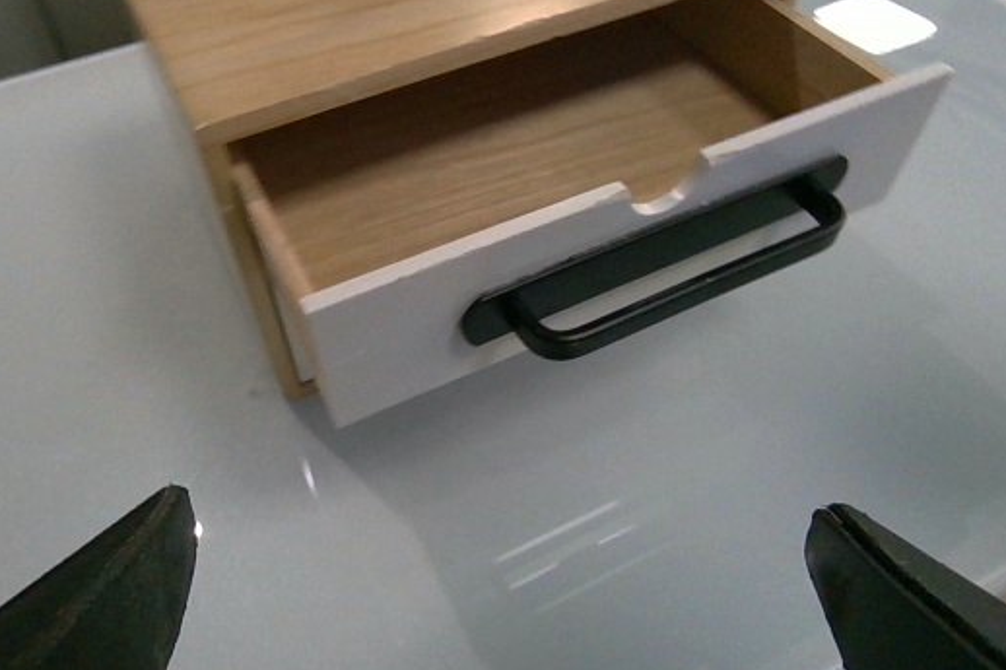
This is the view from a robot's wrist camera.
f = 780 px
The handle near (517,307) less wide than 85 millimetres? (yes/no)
Yes.
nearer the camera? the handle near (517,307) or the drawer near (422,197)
Closer: the handle
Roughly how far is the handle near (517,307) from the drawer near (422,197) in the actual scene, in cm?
approx 11.4 centimetres
